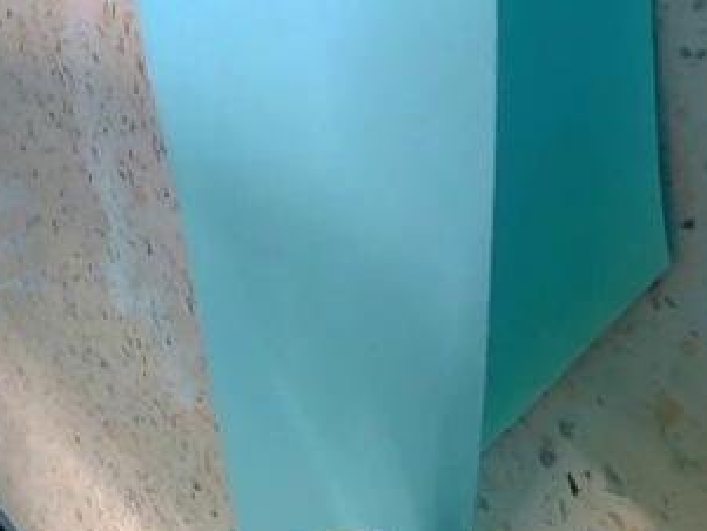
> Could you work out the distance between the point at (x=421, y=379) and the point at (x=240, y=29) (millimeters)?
56 mm
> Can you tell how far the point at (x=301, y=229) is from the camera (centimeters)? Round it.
14 cm
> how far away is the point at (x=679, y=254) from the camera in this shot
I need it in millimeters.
85 mm
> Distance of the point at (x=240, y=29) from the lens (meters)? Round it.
0.13 m
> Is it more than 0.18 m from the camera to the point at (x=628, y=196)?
no
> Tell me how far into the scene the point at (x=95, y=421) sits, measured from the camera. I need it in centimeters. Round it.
27 cm
